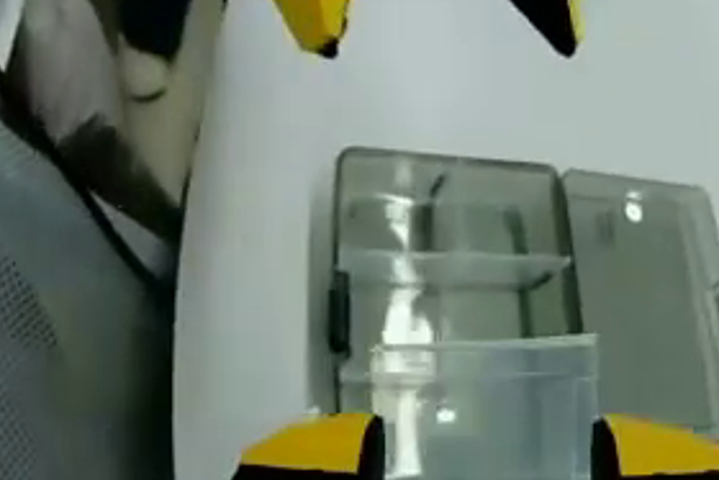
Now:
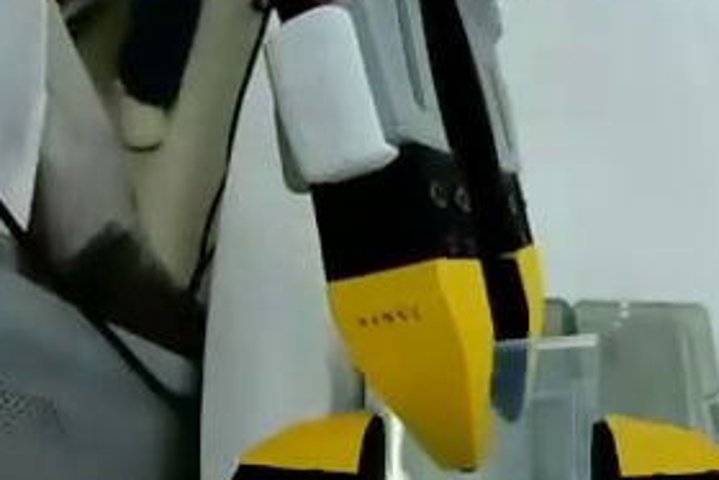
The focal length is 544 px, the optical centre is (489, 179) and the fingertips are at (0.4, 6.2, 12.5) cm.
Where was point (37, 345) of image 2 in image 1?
[4, 185]
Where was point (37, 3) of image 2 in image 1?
out of view
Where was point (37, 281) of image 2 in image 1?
[11, 126]
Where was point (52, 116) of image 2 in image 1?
out of view
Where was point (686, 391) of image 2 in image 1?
[690, 279]
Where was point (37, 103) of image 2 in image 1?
out of view
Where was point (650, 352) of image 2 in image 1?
[650, 236]
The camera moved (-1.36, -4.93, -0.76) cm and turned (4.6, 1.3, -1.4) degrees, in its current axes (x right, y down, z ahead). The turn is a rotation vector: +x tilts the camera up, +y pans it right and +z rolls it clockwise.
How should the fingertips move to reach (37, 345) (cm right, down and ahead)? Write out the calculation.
Same point in image 1: (4, 185)
Lens distortion: too large to triangulate
Depth ≈ 13.7 cm
Right of the camera ≈ -16.1 cm
Down from the camera ≈ 5.9 cm
Offset = (right, down, depth) − fingertips = (-16.1, 5.9, 13.7) − (0.4, 6.2, 12.5) = (-16.5, -0.3, 1.2) cm
Is that point where the fingertips would close? no
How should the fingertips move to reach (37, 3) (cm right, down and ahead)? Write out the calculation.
Same point in image 1: out of view, so can't triangulate
Depth ≈ 16.6 cm
Right of the camera ≈ -19.7 cm
Down from the camera ≈ -7.6 cm
Offset = (right, down, depth) − fingertips = (-19.7, -7.6, 16.6) − (0.4, 6.2, 12.5) = (-20.1, -13.8, 4.1) cm
Is that point where the fingertips would close? no
